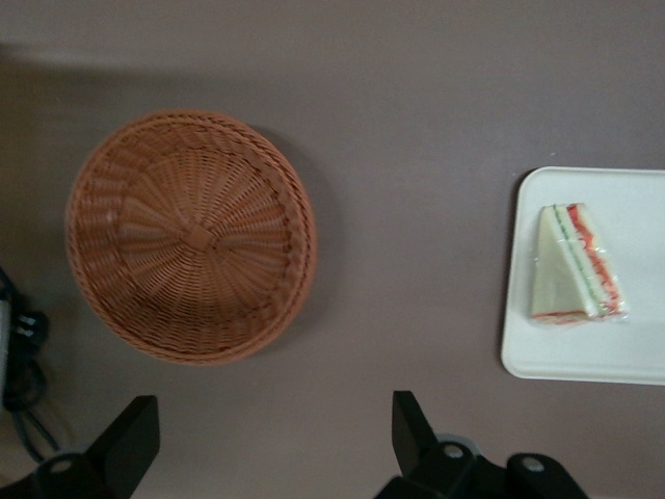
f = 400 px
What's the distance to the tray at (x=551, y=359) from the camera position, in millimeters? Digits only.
514

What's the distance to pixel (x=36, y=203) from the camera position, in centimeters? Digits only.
51.6

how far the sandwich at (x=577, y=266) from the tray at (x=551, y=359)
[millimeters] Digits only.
146

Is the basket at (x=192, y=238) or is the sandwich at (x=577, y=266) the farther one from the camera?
basket

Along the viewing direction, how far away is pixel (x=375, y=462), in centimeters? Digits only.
55.0

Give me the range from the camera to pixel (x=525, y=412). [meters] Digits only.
0.528

